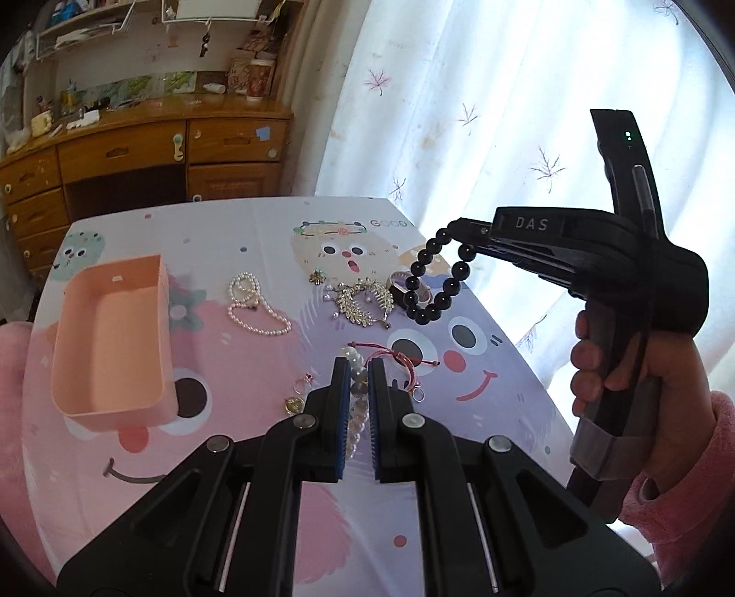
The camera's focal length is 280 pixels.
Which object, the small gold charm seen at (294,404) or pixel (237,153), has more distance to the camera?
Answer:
Farther: pixel (237,153)
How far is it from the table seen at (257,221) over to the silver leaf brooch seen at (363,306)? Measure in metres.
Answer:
They're about 0.227 m apart.
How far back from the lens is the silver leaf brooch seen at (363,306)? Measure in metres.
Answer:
Around 0.366 m.
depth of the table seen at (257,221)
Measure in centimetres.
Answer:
43.2 cm.
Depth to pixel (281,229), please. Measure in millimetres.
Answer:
Estimated at 435 mm.
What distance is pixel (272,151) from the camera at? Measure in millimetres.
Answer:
858 mm from the camera.
